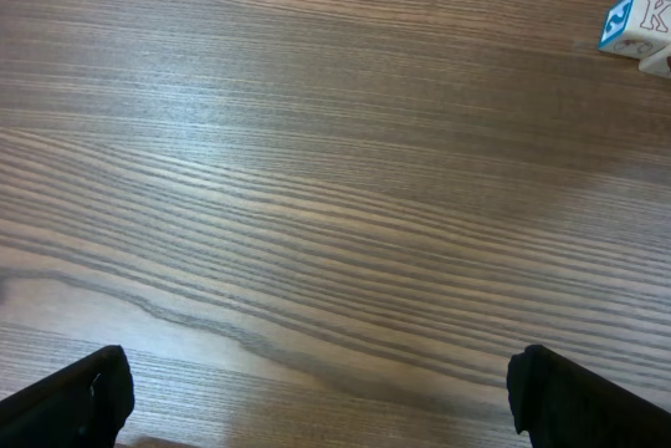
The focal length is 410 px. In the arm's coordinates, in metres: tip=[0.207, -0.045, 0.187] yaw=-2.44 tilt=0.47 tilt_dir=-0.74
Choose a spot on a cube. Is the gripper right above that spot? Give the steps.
Cube: pixel (641, 24)
Going straight down, the gripper lands at: (343, 274)
Error right in the picture ≈ 0.187 m
Error up in the picture ≈ 0.162 m
Picture right, in the arm's axes = (cos(yaw), sin(yaw)) = (cos(-2.44), sin(-2.44)) = (-0.764, -0.645)
Picture up, in the arm's axes = (-sin(yaw), cos(yaw)) = (0.645, -0.764)
Move = error right × picture right + error up × picture up = 0.187 × (-0.764, -0.645) + 0.162 × (0.645, -0.764) = (-0.038, -0.244) m
New position = tip + move = (0.207, -0.045) + (-0.038, -0.244) = (0.169, -0.289) m
Length of the move = √((-0.038)² + (-0.244)²) = 0.247 m
Lined up (within 0.02 m)? 0.247 ≥ 0.02, so no
